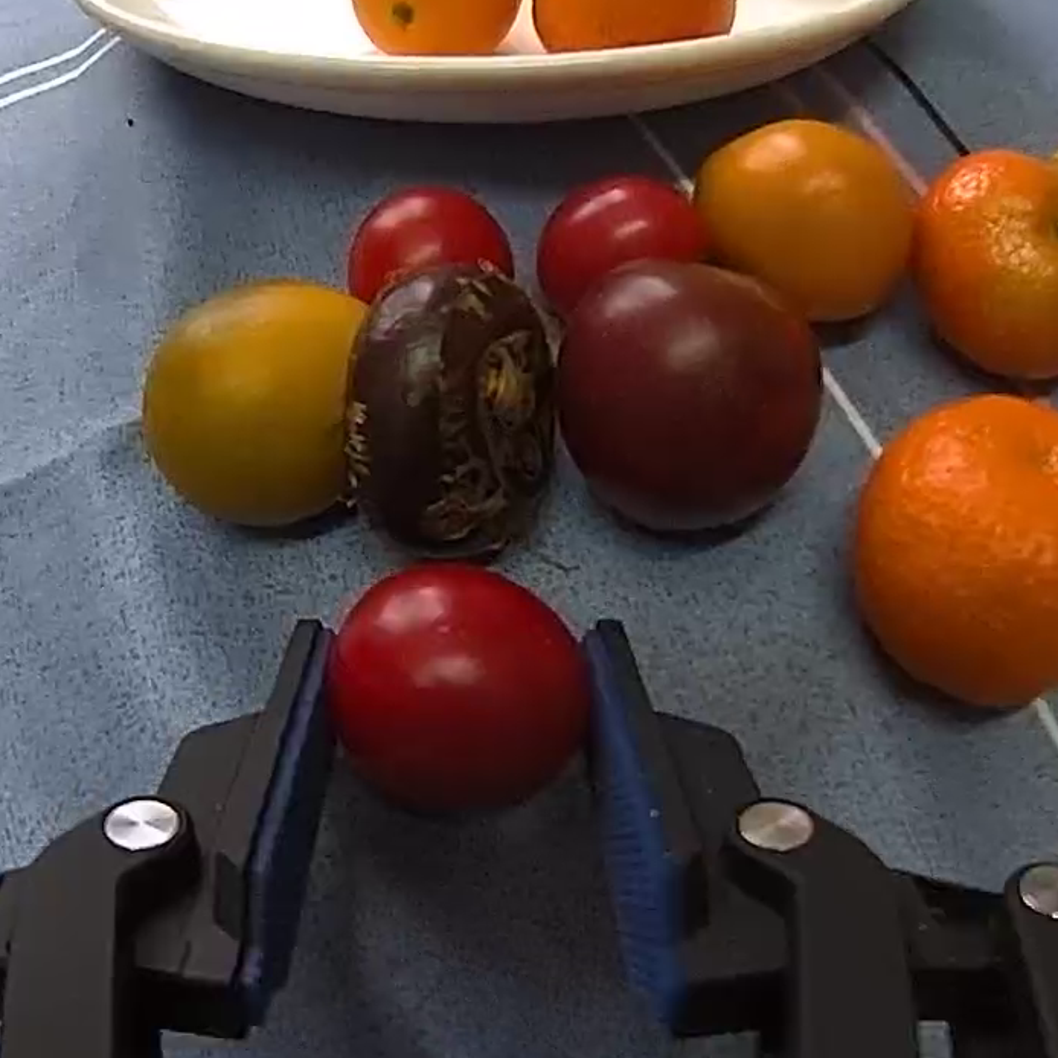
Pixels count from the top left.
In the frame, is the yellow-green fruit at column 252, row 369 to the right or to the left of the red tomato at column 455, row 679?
Left.

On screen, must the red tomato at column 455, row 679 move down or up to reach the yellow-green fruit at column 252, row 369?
Up.

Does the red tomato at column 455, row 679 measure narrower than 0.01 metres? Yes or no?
No.

